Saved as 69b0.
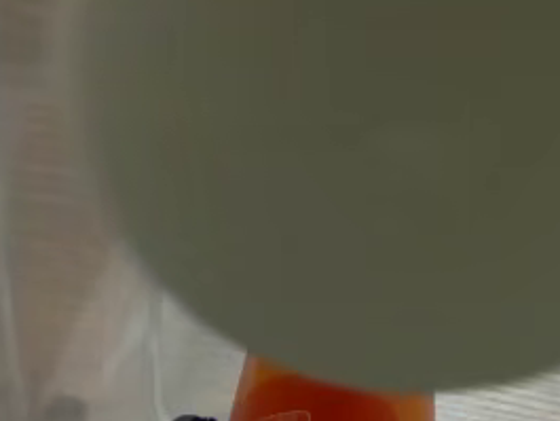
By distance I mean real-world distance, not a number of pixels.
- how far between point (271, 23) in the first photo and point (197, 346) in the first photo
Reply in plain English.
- It comes to 0.092 m.
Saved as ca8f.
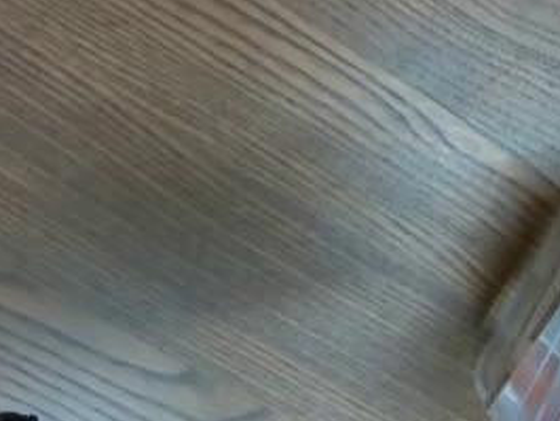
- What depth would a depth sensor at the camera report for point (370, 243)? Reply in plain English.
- 0.313 m, roughly.
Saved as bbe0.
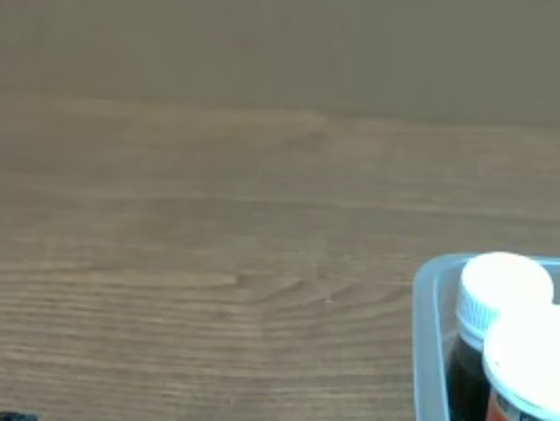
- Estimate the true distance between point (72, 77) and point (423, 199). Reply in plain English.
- Roughly 0.343 m.
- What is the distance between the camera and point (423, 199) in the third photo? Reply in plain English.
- The depth is 0.480 m.
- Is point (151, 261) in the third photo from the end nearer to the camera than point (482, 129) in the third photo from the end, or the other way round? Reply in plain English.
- Looks like point (482, 129) in the third photo from the end.
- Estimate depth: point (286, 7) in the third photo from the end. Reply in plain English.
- It's about 0.137 m away.
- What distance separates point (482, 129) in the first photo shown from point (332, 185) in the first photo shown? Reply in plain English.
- Straight line: 0.036 m.
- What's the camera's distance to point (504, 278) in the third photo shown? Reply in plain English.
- Its depth is about 0.210 m.
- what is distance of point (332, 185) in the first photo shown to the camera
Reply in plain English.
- It's roughly 0.157 m from the lens.
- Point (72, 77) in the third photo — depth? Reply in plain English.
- It's about 0.638 m away.
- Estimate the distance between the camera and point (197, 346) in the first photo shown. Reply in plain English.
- Its depth is about 0.190 m.
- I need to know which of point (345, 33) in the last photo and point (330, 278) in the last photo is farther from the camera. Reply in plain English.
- Point (345, 33) in the last photo is more distant.
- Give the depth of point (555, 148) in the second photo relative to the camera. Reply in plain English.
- I'd say 0.304 m.
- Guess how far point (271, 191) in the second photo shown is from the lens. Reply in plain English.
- Roughly 0.310 m.
